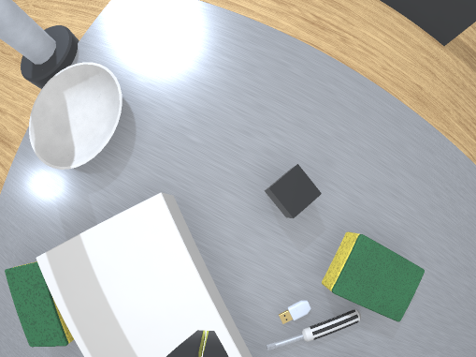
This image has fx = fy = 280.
* **hand lateral shift for the sponge near <36, 307> (m):** 0.207 to the left
* **the sponge near <36, 307> ahead of fingertips along the gripper's pointing direction (m):** 0.108
* **L/R of the box near <139, 290> w.r.t. gripper:** left
